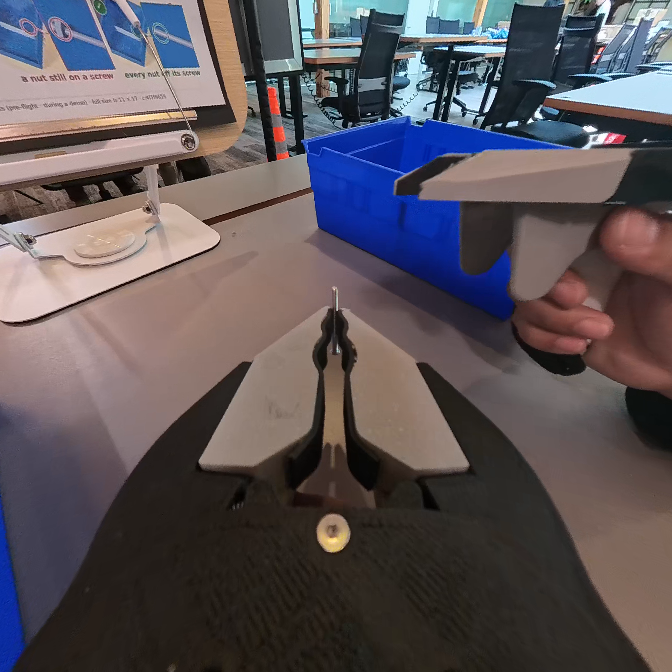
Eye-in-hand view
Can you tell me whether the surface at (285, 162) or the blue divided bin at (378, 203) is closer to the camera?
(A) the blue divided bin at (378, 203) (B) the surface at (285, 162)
A
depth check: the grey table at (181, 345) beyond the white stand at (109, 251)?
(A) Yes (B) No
B
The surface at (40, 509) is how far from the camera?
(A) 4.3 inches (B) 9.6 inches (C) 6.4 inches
C
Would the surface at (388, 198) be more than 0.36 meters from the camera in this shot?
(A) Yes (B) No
B
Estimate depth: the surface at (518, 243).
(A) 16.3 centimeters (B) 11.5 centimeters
B
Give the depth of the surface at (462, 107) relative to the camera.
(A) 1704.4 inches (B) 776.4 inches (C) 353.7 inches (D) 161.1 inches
D
